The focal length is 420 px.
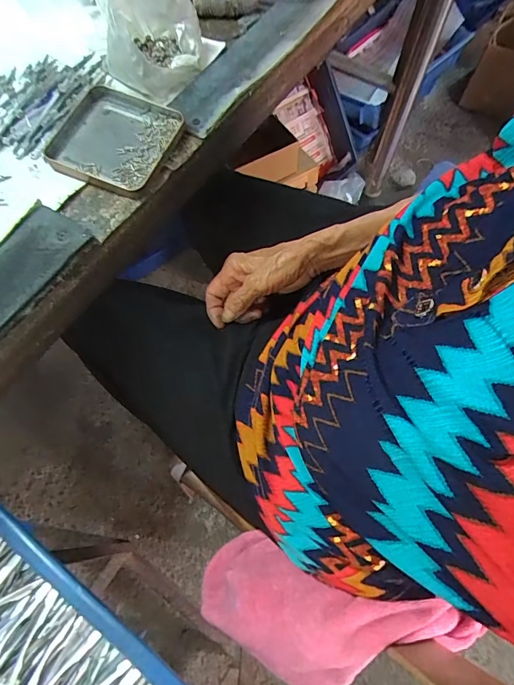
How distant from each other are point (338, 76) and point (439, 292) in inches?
46.58

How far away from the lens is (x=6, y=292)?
318mm

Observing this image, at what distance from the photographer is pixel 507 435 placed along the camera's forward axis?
0.161 metres

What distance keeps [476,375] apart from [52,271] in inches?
11.73

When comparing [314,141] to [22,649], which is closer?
[22,649]

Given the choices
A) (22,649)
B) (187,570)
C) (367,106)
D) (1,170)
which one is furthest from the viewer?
(367,106)

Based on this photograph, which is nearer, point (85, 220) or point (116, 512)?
point (85, 220)

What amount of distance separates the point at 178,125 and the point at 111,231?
12.7 cm

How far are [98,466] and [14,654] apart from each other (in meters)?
0.605

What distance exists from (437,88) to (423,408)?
1556 millimetres

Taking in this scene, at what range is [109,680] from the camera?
345mm

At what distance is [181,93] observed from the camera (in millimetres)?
421

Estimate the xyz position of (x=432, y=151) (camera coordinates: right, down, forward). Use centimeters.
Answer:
(54.6, -59.3, 130.7)

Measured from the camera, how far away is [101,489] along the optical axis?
0.907m

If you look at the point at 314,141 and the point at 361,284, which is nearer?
the point at 361,284

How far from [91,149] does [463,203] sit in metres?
0.324

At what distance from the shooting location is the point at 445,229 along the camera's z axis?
0.248 meters

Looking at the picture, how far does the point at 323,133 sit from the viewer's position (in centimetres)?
119.9

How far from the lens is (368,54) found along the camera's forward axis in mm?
1362

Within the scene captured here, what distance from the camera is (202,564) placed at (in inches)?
32.76

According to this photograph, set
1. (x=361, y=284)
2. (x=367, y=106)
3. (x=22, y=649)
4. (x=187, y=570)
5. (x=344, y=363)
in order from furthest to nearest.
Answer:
(x=367, y=106), (x=187, y=570), (x=22, y=649), (x=361, y=284), (x=344, y=363)

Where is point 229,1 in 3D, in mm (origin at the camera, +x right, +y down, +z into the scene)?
(-31, -376, 464)

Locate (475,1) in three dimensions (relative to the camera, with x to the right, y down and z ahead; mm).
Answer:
(658, -1024, 1263)
